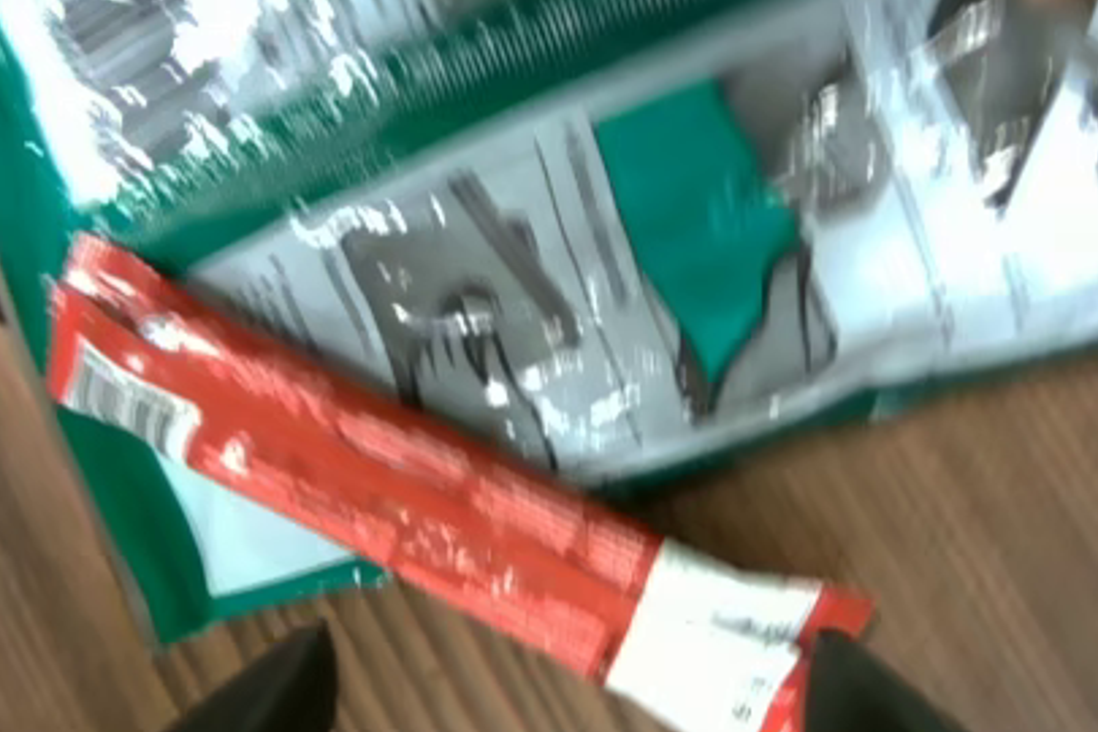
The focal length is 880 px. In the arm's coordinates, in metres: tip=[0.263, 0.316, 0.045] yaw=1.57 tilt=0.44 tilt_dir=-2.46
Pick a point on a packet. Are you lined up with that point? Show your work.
Packet: pixel (689, 633)
Going straight down, the gripper lands at: (642, 557)
Error right in the picture ≈ 0.007 m
Error up in the picture ≈ -0.012 m
Picture right, in the arm's axes = (cos(yaw), sin(yaw)) = (cos(1.57), sin(1.57)) = (0.001, 1.000)
Picture up, in the arm's axes = (-sin(yaw), cos(yaw)) = (-1.000, 0.001)
Move = error right * picture right + error up * picture up = 0.007 * (0.001, 1.000) + (-0.012) * (-1.000, 0.001) = (0.012, 0.007) m
Goal = tip + move = (0.263, 0.316) + (0.012, 0.007) = (0.275, 0.323) m
Length of the move = sqrt(0.012^2 + 0.007^2) = 0.014 m
Lined up (within 0.02 m)? 0.014 < 0.02, so yes
